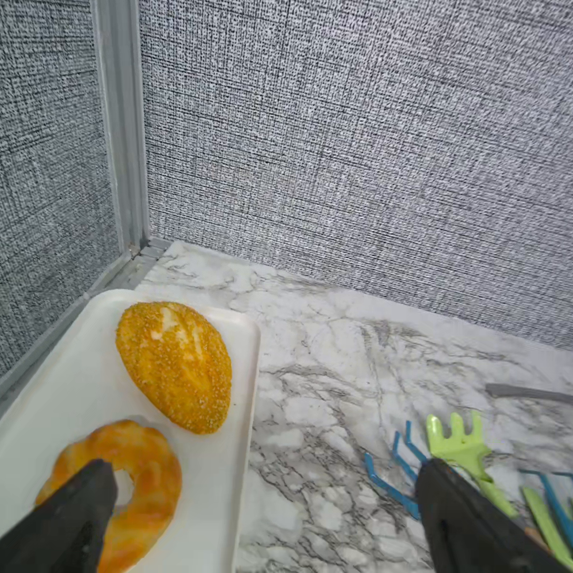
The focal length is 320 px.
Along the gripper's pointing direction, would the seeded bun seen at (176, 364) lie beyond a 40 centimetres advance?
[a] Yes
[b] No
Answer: b
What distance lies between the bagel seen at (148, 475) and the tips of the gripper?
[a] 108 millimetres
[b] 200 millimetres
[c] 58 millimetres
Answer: b
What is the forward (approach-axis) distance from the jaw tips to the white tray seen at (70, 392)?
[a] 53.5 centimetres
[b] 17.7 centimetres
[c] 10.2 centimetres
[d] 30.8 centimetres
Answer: b
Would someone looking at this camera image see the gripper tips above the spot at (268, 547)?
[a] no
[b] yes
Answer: b
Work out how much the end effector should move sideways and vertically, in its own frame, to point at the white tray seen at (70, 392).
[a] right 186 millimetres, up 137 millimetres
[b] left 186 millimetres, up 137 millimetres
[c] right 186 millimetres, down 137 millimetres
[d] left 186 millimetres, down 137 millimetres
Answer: d
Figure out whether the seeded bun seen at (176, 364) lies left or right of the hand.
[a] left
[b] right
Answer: a
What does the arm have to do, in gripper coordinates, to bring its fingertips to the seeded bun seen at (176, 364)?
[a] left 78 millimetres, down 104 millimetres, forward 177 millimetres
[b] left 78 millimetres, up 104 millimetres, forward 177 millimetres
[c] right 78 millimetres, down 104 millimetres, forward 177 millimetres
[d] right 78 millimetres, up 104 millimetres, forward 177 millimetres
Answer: a
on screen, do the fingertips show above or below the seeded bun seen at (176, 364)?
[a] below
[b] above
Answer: a
